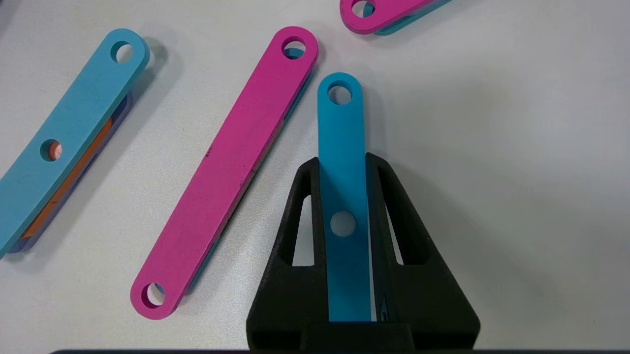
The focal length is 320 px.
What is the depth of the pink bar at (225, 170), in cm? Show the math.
Actual span ≈ 12.7 cm
Edges: (144, 315), (305, 30)
Apparent span = √((305 - 144)² + (315 - 30)²) = 327 px
Distance from the camera = focal length · actual span / apparent span = 320 · 12.7 / 327 = 12.4 cm
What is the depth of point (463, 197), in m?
0.13
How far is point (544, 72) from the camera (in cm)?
13.1
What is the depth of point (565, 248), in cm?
12.4
